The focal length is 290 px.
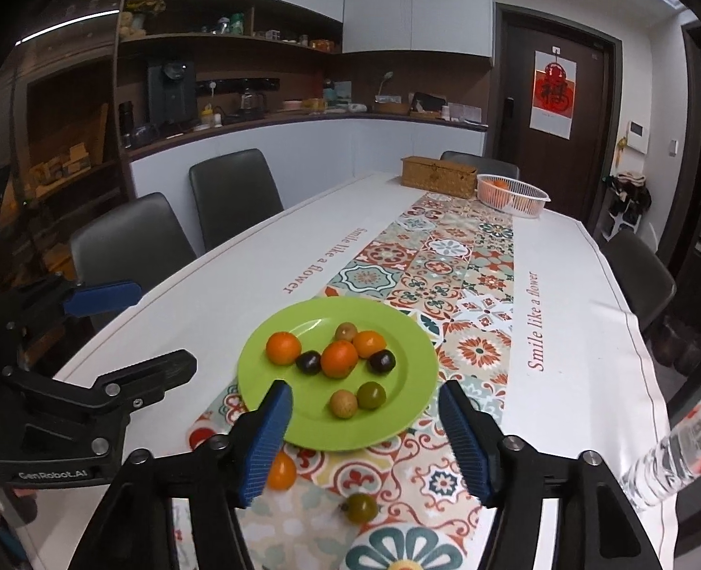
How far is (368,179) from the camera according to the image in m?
1.045

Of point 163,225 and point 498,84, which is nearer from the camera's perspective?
point 163,225

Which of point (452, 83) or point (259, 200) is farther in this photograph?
point (452, 83)

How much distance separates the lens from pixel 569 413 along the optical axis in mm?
240

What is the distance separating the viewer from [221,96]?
1.251 m

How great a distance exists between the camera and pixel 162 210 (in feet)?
2.437

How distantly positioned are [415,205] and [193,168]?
0.778 meters

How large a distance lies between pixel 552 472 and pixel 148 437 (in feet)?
1.123

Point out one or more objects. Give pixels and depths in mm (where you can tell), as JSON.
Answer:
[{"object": "clear water bottle", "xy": [684, 444]}, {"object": "green plate", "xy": [404, 425], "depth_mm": 233}]

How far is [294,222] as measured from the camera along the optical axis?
0.684 meters

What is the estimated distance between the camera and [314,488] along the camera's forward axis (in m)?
0.203

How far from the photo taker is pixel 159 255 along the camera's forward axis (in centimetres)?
73.7

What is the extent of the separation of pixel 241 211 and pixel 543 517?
1.182m

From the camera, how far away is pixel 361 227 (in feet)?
2.129

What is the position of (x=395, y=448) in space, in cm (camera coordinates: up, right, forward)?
(-14.8, 4.0, 23.4)

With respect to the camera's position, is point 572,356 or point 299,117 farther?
point 299,117

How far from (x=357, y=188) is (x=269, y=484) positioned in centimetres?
89.8

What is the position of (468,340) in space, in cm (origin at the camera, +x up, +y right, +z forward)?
(-7.0, 15.2, 34.8)
